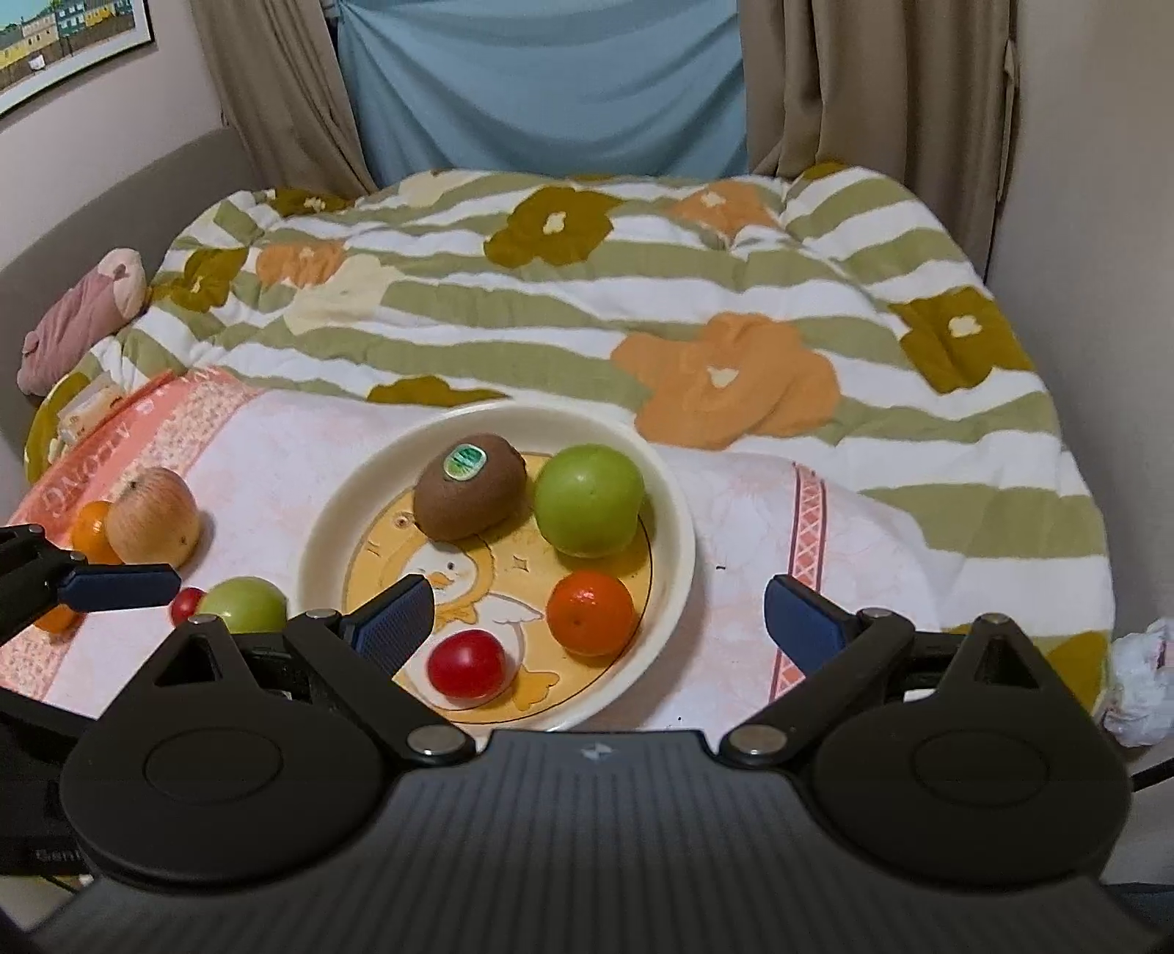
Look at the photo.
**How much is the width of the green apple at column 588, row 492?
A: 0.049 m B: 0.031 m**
A

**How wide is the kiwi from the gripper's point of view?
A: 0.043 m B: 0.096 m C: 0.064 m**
C

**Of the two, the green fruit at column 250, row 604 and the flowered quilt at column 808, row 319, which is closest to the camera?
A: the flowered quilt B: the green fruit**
B

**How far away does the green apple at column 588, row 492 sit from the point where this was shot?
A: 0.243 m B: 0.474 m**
A

